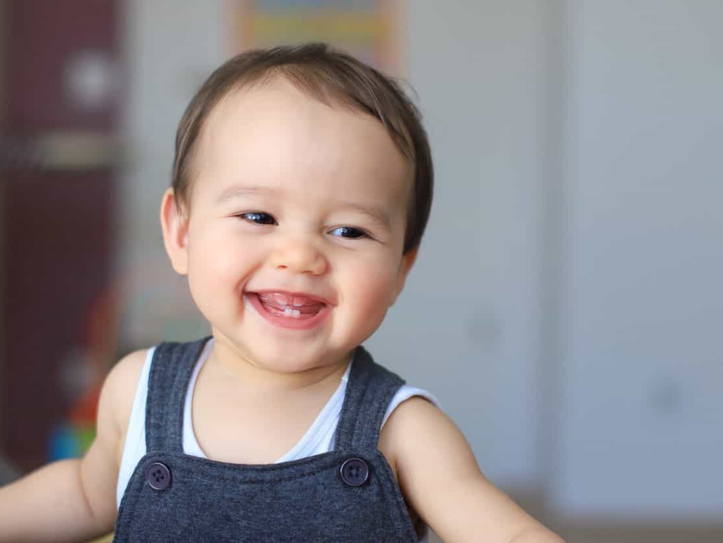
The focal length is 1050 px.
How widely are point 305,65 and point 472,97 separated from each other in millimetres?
2766

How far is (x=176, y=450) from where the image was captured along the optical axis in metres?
0.74

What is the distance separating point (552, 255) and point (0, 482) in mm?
1770

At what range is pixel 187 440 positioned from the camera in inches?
29.4

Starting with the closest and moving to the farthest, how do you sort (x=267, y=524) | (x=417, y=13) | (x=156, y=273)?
(x=267, y=524)
(x=156, y=273)
(x=417, y=13)

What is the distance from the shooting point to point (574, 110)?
3108 millimetres

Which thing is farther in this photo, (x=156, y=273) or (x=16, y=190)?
(x=16, y=190)

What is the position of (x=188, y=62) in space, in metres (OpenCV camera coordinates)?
(-0.58, -0.70, 3.50)

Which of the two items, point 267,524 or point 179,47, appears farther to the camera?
point 179,47

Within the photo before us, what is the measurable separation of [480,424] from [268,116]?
114 inches

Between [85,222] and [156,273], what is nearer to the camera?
[156,273]

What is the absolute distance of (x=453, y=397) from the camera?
354 cm

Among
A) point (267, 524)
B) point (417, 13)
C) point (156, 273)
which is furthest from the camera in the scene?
point (417, 13)

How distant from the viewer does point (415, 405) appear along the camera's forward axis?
744 millimetres

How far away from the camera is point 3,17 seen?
139 inches

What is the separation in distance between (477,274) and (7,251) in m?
1.62

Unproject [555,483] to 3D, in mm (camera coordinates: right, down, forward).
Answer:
(587, 641, 3186)

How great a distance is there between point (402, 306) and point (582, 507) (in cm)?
86

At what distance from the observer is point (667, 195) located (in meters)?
3.07

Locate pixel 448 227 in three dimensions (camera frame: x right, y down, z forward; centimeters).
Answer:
(29, -15, 350)

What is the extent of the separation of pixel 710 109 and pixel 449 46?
0.87m

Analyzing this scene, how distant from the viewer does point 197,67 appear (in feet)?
11.5

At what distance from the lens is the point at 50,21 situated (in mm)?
3574
